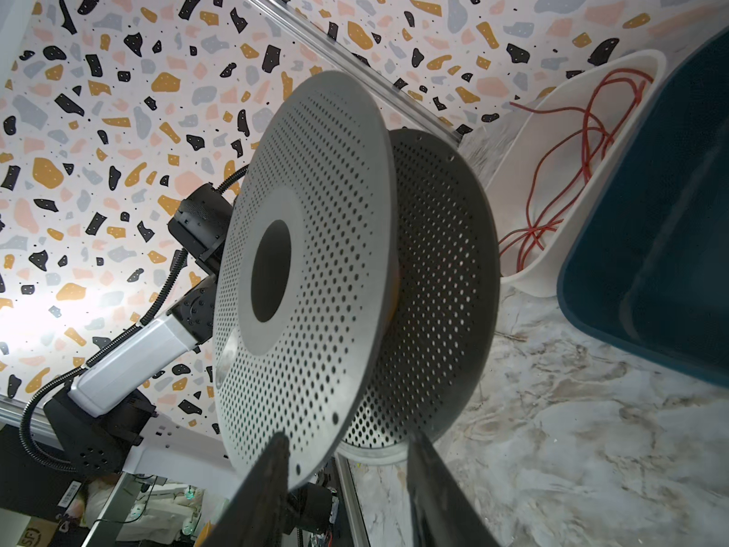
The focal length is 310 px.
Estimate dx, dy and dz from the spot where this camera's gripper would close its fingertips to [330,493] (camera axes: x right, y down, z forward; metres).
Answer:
(-0.055, 0.313, 0.446)

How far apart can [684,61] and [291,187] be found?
0.329m

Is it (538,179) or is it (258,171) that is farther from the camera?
(538,179)

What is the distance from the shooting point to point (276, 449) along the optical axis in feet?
0.270

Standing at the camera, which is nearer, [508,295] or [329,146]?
[329,146]

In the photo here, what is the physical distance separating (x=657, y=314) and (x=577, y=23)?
1.300ft

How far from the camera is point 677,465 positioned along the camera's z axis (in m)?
0.213

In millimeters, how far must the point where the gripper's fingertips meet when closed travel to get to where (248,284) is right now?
112

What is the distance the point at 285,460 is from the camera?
89 millimetres

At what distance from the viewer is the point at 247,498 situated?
6.7 centimetres

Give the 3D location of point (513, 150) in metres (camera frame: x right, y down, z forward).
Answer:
(0.201, -0.156, 0.429)

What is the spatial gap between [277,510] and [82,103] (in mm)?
920

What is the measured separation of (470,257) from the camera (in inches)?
5.28

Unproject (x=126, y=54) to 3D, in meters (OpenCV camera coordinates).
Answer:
(-0.526, -0.453, 0.644)

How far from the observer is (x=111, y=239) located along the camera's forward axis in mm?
686

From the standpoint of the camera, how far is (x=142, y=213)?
2.280ft

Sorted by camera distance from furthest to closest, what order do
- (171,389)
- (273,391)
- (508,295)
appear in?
(171,389)
(508,295)
(273,391)

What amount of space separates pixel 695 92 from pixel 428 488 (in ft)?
1.195

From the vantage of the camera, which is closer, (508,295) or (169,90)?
(508,295)

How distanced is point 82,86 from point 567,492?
3.371ft

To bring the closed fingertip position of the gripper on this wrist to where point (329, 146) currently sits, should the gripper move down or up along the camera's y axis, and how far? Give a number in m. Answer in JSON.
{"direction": "up", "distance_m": 0.103}

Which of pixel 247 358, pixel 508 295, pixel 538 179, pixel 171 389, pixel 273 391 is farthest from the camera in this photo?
pixel 171 389

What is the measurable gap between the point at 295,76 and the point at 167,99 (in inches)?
11.62

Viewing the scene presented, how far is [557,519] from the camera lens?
0.841ft

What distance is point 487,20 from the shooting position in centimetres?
49.0

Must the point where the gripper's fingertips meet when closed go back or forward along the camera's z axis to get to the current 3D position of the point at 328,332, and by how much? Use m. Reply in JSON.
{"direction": "forward", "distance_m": 0.018}

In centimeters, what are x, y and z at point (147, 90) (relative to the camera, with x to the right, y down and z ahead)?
(-49.1, -38.7, 66.3)
